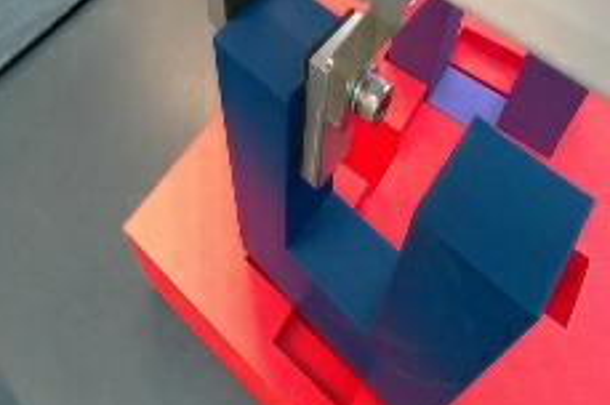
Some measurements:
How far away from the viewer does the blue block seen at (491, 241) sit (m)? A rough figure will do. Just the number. 0.10
